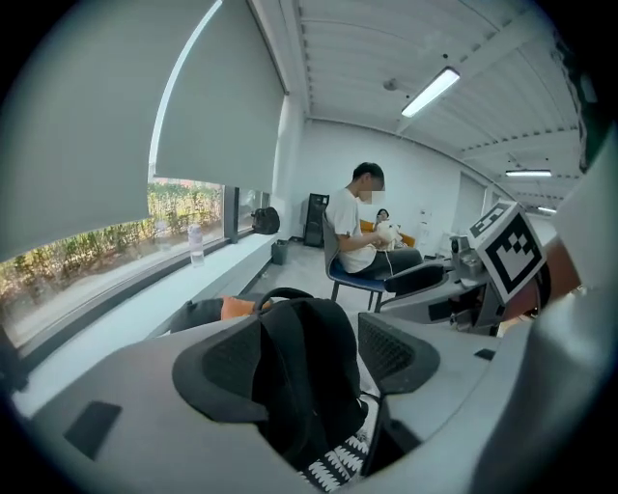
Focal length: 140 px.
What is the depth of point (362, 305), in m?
1.499
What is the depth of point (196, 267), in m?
0.895
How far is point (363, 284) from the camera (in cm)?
97.6
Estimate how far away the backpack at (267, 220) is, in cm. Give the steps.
Physical span: about 40.3 cm
Endpoints: (253, 220), (279, 220)
Apparent span = 279 - 253 = 26 px
Depth = focal length * physical span / apparent span = 140 * 40.3 / 26 = 217.0 cm
